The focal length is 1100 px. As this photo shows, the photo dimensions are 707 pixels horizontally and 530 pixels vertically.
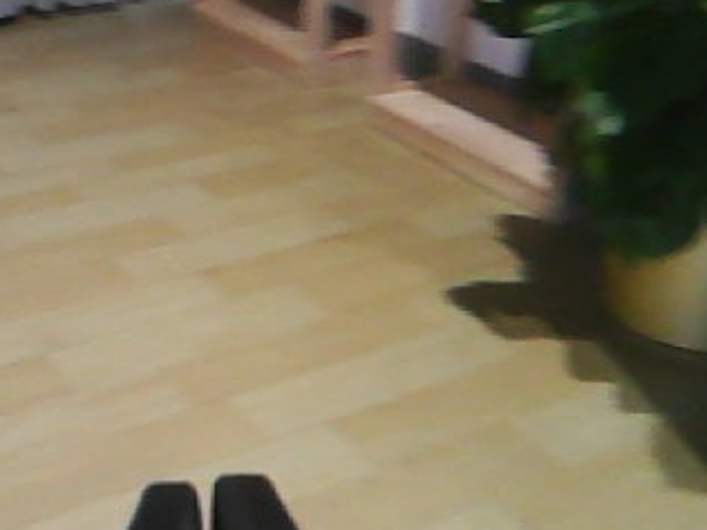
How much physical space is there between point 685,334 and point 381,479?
70.9 cm

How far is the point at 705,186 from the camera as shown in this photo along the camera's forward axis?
1.72 m

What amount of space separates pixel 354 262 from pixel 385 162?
0.45m

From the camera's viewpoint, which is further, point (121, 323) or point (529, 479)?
point (121, 323)

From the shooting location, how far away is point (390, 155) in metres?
2.42

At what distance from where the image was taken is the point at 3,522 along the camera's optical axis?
1.33 m

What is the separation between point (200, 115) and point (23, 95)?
45.0cm

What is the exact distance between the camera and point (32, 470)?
1.42 meters

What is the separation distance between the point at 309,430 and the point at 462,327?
0.39m

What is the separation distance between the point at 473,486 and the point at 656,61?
0.57 meters

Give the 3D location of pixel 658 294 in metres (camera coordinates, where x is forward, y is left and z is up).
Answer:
(1.913, -0.492, -0.049)

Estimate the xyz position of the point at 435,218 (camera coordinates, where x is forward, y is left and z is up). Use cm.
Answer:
(217.2, -15.4, 8.9)

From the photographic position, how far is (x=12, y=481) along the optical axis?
4.581ft

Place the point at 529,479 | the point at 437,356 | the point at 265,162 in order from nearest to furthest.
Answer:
the point at 529,479 → the point at 437,356 → the point at 265,162

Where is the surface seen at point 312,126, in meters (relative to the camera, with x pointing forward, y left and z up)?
(2.549, 0.095, 0.316)

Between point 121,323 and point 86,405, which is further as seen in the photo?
point 121,323

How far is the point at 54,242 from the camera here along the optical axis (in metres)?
1.99

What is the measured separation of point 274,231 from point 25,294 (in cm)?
49.8

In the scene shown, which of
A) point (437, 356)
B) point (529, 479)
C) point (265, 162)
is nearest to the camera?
point (529, 479)

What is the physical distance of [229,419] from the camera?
1.55 m

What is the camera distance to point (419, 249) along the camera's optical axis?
2.06 meters

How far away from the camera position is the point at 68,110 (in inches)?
101.32
